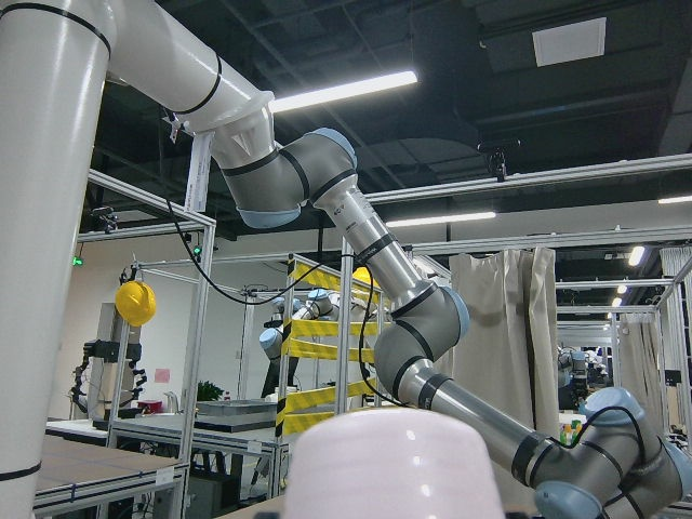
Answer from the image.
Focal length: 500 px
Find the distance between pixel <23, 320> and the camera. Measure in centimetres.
52.4 centimetres
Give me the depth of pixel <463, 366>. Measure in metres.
2.054 metres
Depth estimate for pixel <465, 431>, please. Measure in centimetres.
14.0 centimetres
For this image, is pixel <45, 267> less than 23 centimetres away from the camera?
No
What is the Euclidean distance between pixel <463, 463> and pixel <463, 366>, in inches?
79.2 inches
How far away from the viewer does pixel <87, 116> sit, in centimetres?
60.5 centimetres
